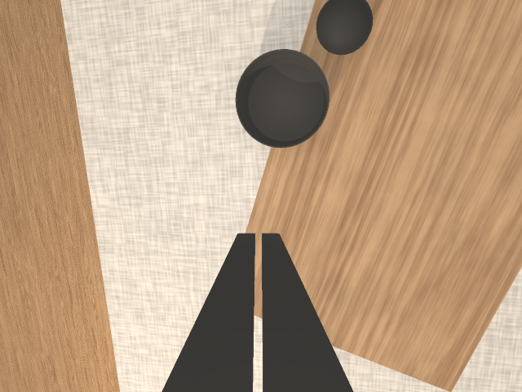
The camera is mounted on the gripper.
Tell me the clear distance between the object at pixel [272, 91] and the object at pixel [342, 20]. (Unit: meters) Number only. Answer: 0.02
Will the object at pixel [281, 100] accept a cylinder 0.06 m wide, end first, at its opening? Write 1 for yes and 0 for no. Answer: 1
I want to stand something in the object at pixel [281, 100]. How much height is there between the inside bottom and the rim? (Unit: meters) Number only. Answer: 0.04
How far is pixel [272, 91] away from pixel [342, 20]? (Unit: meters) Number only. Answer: 0.11
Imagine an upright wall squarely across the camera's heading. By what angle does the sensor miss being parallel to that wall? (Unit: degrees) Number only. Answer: 74
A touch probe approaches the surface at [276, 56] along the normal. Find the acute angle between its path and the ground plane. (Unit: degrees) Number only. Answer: 8
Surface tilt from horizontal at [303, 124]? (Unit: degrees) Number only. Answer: 0
